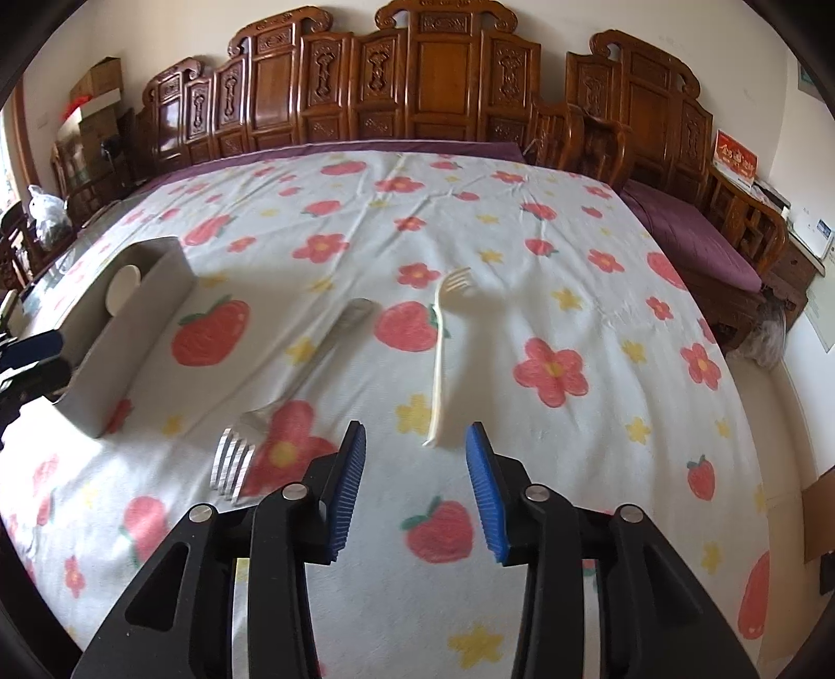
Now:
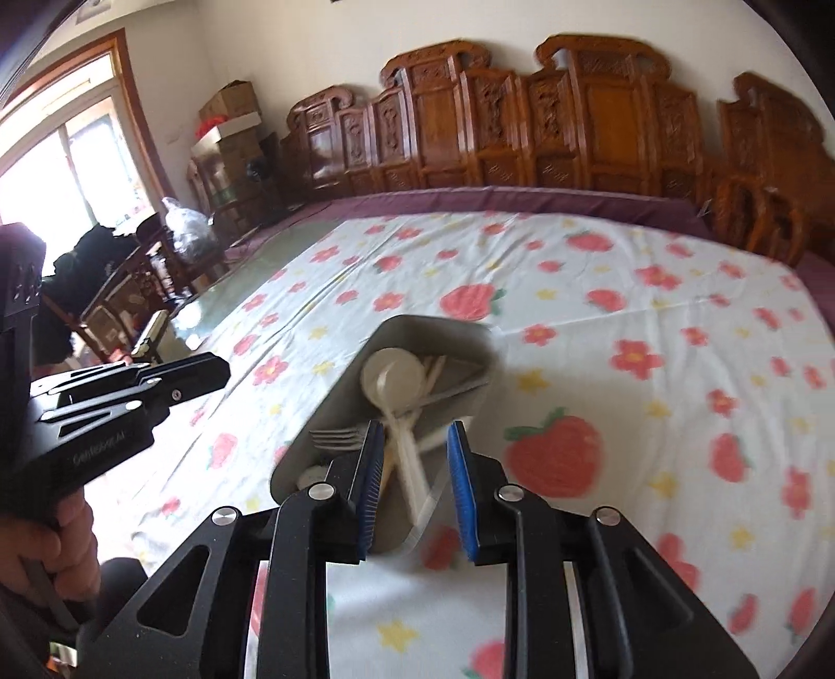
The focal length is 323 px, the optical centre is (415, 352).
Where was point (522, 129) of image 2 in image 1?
[348, 87]
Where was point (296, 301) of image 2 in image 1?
[100, 259]
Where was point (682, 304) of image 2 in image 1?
[410, 201]
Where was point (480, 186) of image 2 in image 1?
[302, 144]
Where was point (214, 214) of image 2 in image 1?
[69, 198]
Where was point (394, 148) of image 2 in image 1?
[231, 114]
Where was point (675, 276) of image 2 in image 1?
[418, 182]
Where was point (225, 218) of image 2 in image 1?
[79, 200]
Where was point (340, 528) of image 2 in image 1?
on the gripper
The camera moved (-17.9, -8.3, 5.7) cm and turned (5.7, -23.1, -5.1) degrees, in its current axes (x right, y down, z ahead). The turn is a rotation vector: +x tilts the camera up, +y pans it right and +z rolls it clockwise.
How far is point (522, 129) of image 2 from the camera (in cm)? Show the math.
Match in image 1: (348, 87)
Lens distortion: too large to triangulate
Estimated depth ≈ 94.2 cm
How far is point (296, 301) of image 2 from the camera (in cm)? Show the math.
Match in image 1: (100, 259)
Lens distortion: too large to triangulate
Estimated depth ≈ 51.6 cm
